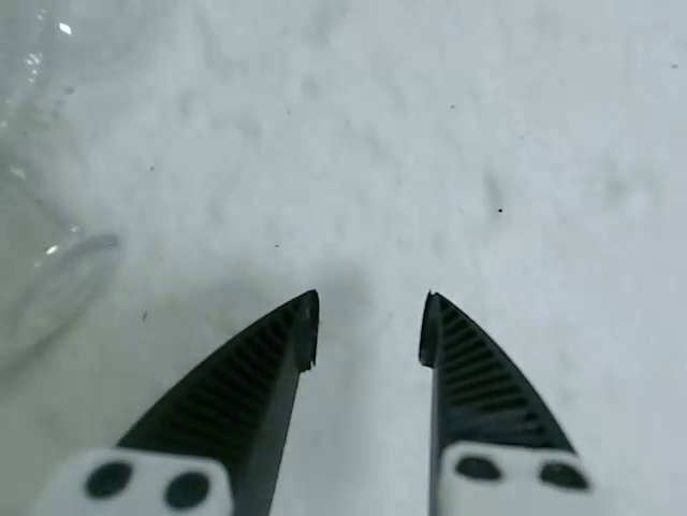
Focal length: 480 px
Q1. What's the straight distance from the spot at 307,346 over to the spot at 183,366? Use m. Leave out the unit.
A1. 0.041

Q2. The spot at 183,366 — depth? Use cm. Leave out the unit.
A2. 13.8

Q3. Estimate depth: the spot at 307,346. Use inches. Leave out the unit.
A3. 4.8

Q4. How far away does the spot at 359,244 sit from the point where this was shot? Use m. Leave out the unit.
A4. 0.148

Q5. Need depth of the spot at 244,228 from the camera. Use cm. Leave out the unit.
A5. 14.5

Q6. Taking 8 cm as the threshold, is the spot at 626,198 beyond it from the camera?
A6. Yes.

